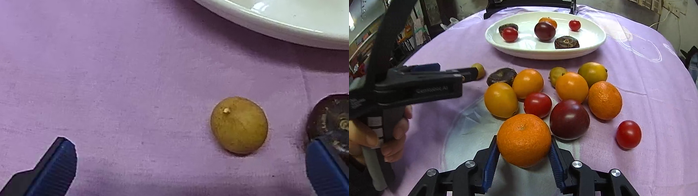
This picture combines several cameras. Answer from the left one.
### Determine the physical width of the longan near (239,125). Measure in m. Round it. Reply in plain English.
From the image, the width of the longan near (239,125) is estimated at 0.03m.

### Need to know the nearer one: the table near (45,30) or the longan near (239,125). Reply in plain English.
From the camera's viewpoint, the closer of the table near (45,30) and the longan near (239,125) is the longan.

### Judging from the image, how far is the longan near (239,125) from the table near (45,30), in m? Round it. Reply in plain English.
A straight line from the longan near (239,125) to the table near (45,30) would be 0.14m long.

